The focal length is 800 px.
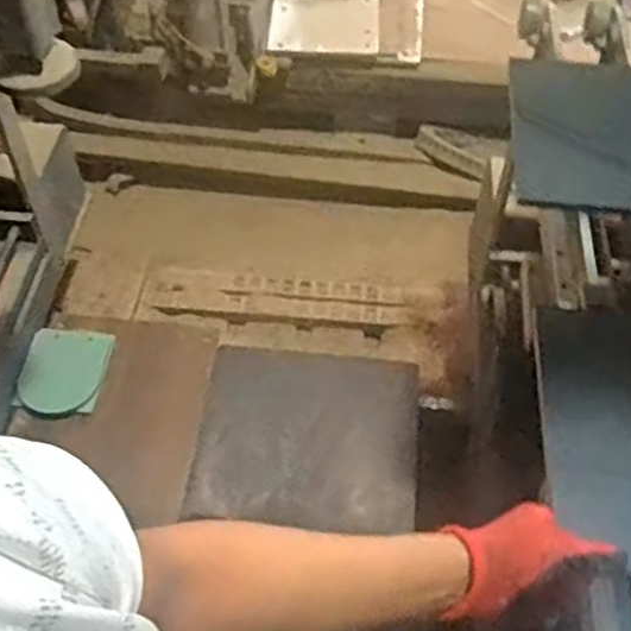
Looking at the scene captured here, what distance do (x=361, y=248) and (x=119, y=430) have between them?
3.140 feet

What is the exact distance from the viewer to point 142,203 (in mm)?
2162

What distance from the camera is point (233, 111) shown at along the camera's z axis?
2.09 meters

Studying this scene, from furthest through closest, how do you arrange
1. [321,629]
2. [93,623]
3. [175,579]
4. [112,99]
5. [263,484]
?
[112,99]
[263,484]
[321,629]
[175,579]
[93,623]

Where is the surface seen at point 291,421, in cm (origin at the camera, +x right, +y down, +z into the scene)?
(-4.2, 18.8, 141.7)

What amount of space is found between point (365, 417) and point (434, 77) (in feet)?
3.47

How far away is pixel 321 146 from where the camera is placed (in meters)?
2.18

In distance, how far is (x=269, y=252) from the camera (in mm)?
2176

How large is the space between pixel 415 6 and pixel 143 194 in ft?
2.90

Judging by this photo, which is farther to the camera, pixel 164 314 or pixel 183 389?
pixel 164 314

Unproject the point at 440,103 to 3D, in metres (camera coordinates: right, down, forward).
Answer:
(0.325, -0.550, 2.121)

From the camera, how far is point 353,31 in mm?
2185

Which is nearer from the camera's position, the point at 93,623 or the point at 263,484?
the point at 93,623

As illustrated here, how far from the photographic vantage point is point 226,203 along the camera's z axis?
2.17m

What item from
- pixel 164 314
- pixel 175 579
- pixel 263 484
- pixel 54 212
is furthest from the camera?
pixel 164 314

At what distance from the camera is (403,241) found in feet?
6.88

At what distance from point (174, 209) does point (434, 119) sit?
731 millimetres

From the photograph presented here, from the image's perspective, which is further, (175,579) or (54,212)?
(54,212)

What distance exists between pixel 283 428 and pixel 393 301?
54.3 centimetres

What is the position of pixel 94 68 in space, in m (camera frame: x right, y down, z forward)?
(-0.515, -0.574, 1.906)

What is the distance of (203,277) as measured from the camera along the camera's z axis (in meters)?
1.88

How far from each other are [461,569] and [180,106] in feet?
5.56

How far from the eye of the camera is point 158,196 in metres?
2.17
